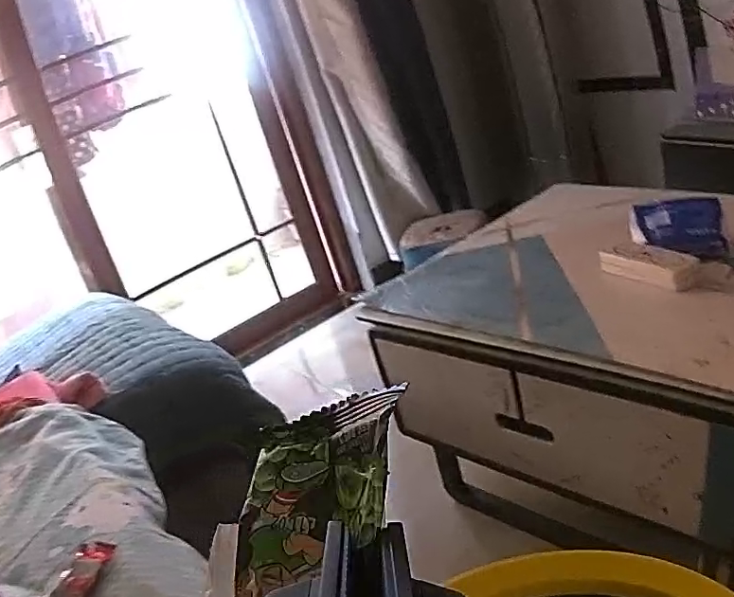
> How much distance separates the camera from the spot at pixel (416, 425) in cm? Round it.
103 centimetres.
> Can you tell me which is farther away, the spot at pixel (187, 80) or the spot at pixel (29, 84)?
The spot at pixel (187, 80).
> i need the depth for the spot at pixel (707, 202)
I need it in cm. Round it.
82 centimetres.
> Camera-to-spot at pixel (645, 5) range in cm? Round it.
183 centimetres.
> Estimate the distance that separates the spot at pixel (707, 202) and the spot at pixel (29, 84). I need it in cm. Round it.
180 centimetres.
